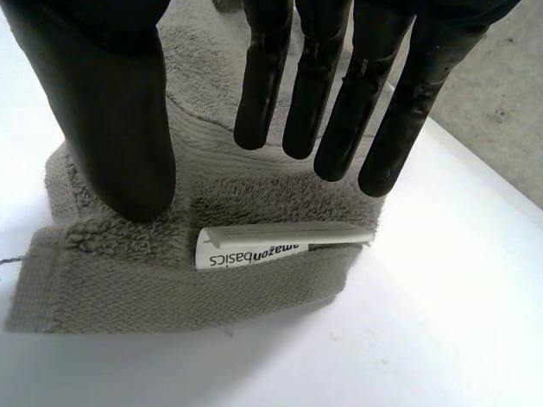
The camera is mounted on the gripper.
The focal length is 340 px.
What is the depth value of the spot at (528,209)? Relative to the camera, the spot at (528,209) sits at a depth of 531 mm.
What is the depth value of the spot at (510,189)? Relative to the camera, the spot at (510,189) sits at a depth of 566 mm.
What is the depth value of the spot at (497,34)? Relative to the camera, the spot at (497,34) sits at a depth of 567 mm.
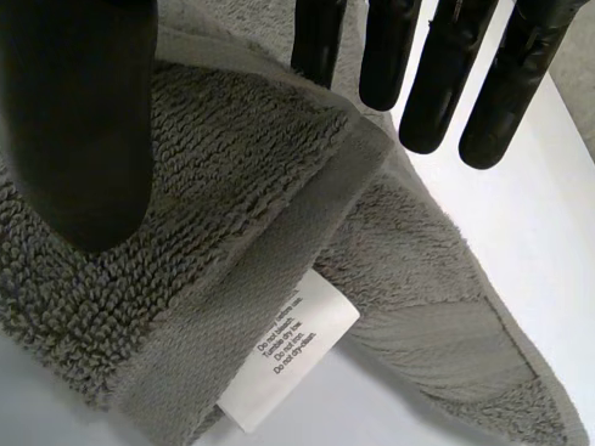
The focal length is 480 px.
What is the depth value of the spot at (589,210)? Relative to the camera, the spot at (589,210) sits at a depth of 458 mm.
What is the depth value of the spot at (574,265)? Relative to the camera, the spot at (574,265) sits at a depth of 383 mm.
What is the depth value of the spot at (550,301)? Relative to the camera, the spot at (550,301) sits at a depth of 334 mm.
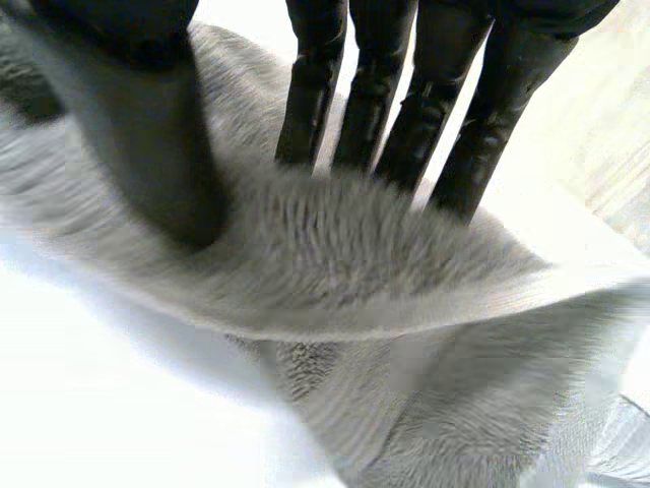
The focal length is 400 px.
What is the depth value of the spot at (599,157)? Relative to the camera, the spot at (599,157) sits at a depth of 578 mm.
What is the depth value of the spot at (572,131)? Relative to the camera, the spot at (572,131) sits at a depth of 606 mm.
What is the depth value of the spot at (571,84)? Relative to the camera, the spot at (571,84) sits at a depth of 602 mm.
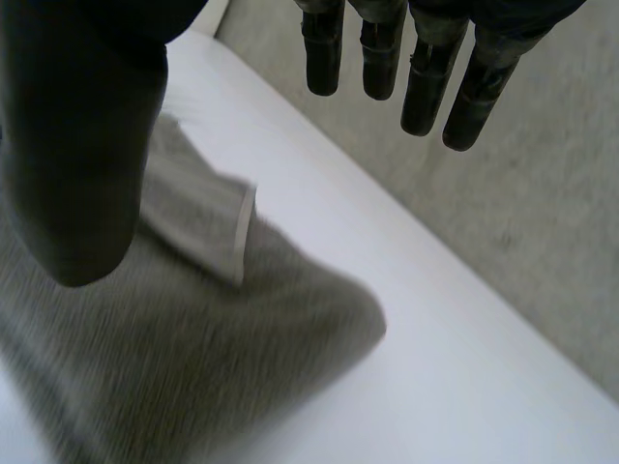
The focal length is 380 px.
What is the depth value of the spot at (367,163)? Relative to the camera, the spot at (367,163) sits at a depth of 725 mm.
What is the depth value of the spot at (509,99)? Relative to the camera, the spot at (509,99) sits at a depth of 577 mm.
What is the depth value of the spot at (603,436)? Relative to the camera, the spot at (603,436) sits at a depth of 451 mm.
